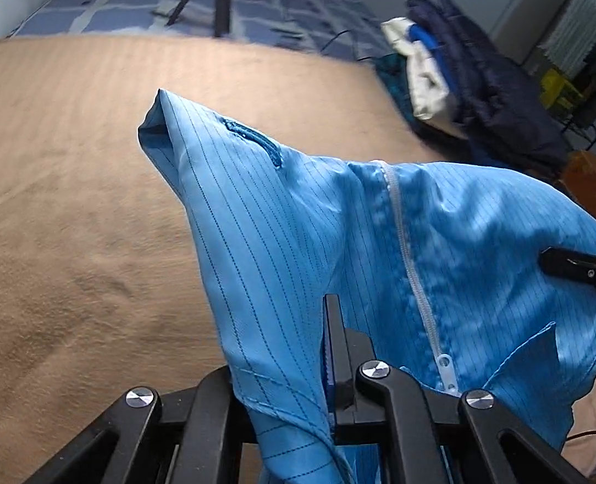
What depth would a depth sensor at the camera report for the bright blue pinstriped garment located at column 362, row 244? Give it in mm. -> 166 mm
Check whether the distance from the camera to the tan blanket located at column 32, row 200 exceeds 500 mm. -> no
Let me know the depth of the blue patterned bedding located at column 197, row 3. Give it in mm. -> 592 mm
